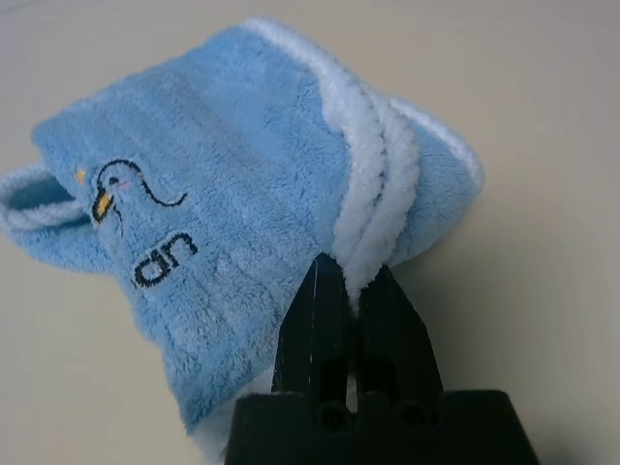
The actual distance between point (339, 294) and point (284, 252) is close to 0.033 metres.
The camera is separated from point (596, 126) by 0.162 metres.
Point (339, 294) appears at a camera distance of 0.096 metres.
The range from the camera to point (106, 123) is 0.144 metres.
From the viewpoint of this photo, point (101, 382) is 0.136 metres away.
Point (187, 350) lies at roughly 0.107 metres from the camera.
